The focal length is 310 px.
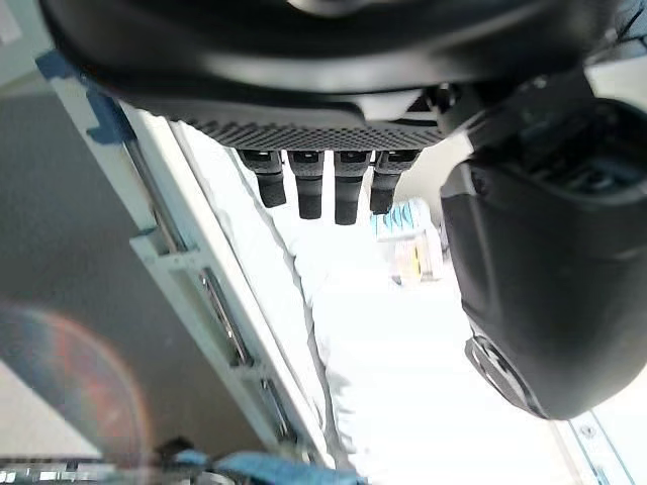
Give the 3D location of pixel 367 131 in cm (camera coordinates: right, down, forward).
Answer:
(0.7, -2.7, 6.7)

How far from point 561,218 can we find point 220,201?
311 mm

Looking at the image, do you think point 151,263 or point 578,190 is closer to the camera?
point 578,190

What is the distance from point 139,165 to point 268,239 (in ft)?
0.483

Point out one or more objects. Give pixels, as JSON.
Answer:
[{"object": "bed rail", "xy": [218, 323]}]

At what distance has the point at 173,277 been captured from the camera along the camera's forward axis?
0.355 meters

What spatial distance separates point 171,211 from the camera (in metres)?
0.306

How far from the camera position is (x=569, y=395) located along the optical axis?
0.204 ft

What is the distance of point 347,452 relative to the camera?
486mm

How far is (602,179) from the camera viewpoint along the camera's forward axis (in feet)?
0.140

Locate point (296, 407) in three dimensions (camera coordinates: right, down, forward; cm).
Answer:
(-5.6, 21.1, 41.7)

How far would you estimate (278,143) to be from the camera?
0.078m

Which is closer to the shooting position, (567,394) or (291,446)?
(567,394)

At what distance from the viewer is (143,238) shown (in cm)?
34.0

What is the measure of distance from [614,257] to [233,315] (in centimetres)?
36.1

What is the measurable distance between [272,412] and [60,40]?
1.542 feet

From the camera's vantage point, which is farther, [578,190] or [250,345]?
[250,345]

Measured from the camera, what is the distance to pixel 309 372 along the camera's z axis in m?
0.437
